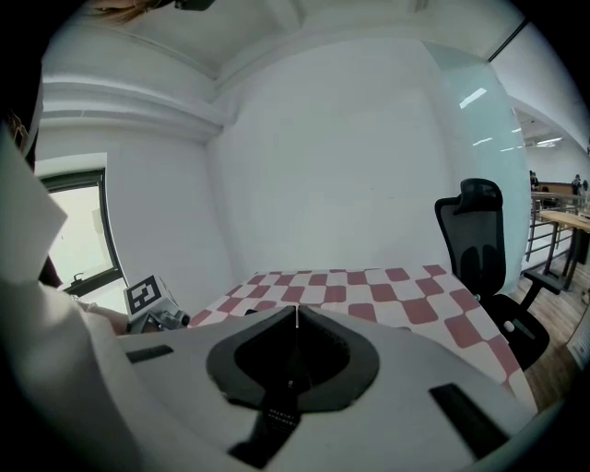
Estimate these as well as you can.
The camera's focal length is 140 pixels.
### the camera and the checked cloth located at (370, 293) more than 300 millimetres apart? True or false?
True

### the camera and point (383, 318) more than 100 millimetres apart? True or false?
True

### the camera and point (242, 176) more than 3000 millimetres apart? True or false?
False

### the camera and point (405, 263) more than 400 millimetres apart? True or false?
True

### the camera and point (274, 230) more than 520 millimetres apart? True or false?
True

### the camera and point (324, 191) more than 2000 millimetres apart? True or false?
False

